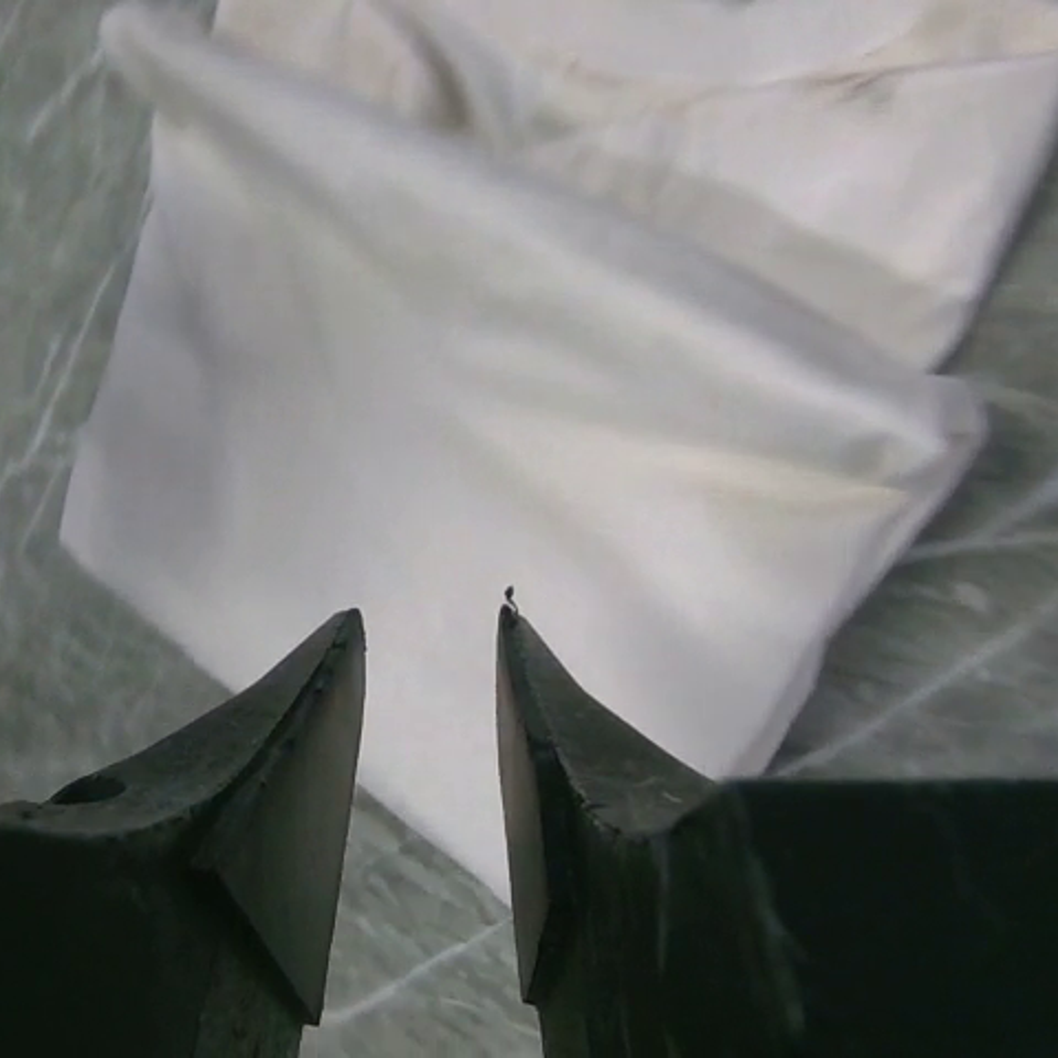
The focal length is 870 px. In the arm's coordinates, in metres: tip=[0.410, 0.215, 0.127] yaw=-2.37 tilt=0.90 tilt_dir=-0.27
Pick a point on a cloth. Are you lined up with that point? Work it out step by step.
Cloth: pixel (565, 298)
Where the gripper would land if it went straight down: (640, 551)
Offset right in the image ≈ -0.019 m
Offset up in the image ≈ 0.066 m
Image right, in the arm's axes = (cos(yaw), sin(yaw)) = (cos(-2.37), sin(-2.37)) = (-0.717, -0.697)
Image up, in the arm's axes = (-sin(yaw), cos(yaw)) = (0.697, -0.717)
Move = offset right × image right + offset up × image up = -0.019 × (-0.717, -0.697) + 0.066 × (0.697, -0.717) = (0.060, -0.034) m
New position = tip + move = (0.410, 0.215) + (0.060, -0.034) = (0.470, 0.181) m
Distance to move = √(0.060² + (-0.034)²) = 0.069 m
Lined up (within 0.02 m)? 0.069 ≥ 0.02, so no
